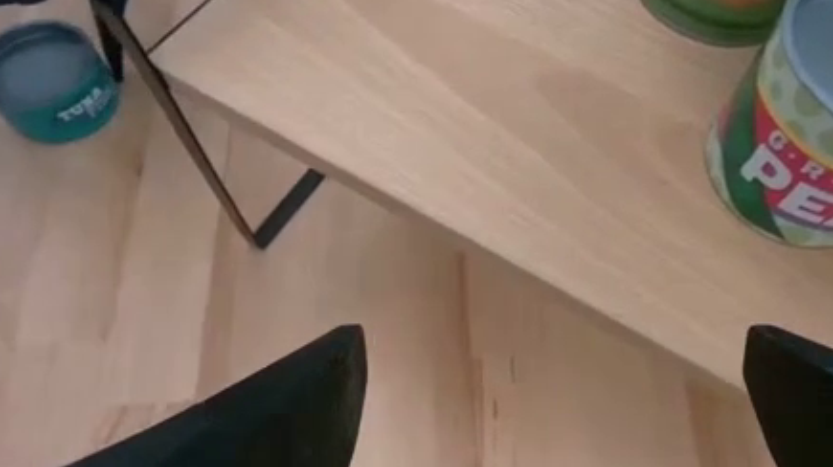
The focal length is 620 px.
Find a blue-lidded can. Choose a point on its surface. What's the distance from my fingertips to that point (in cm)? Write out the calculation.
Where the fingertips would meet: at (566, 346), depth ≈ 10.9 cm
Blue-lidded can: at (41, 75), depth ≈ 34.4 cm
Forward = object depth - fingertip depth = 34.4 - 10.9 = 23.5 cm
Right of the fingertips ≈ -27.1 cm
Down from the fingertips ≈ -11.1 cm
Distance = √(forward² + right² + down²) = √(23.5² + (-27.1)² + (-11.1)²) = 37.5 cm
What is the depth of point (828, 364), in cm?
8.7
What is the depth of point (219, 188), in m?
0.284
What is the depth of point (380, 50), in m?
0.222
